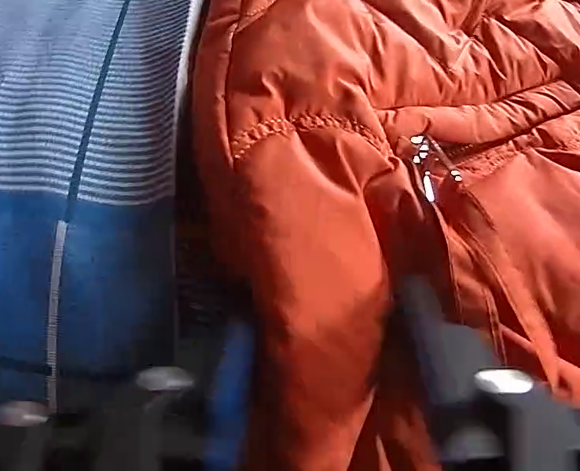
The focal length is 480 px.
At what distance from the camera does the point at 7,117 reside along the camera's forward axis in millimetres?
136

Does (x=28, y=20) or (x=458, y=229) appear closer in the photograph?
(x=458, y=229)

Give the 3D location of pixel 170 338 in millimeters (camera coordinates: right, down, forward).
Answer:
(-32, 28, 126)

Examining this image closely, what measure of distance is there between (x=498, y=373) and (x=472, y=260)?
1.50 inches

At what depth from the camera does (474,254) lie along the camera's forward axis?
113 mm

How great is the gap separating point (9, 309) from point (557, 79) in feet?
0.780

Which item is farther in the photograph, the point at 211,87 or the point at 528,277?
the point at 211,87

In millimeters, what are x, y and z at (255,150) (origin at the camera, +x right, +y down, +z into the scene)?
(-9, -22, 125)

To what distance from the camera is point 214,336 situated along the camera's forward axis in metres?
0.099

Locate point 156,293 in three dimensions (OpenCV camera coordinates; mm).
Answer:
(-36, 16, 129)

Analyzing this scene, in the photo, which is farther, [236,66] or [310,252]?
[236,66]

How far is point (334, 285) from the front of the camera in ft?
0.365

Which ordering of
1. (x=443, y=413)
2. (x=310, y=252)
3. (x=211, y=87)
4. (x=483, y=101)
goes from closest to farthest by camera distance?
(x=443, y=413), (x=310, y=252), (x=211, y=87), (x=483, y=101)

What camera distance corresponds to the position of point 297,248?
0.113 meters

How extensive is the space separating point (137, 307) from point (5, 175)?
5.7 cm

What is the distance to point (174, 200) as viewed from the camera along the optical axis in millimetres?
143

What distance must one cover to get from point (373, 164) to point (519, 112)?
8.8 centimetres

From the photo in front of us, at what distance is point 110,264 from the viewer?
0.419ft

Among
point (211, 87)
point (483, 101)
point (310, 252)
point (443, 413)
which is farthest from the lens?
point (483, 101)

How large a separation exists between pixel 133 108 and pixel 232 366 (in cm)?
9.7

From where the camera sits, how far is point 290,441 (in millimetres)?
100

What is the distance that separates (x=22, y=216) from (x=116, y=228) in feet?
0.094

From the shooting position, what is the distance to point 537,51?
0.201m
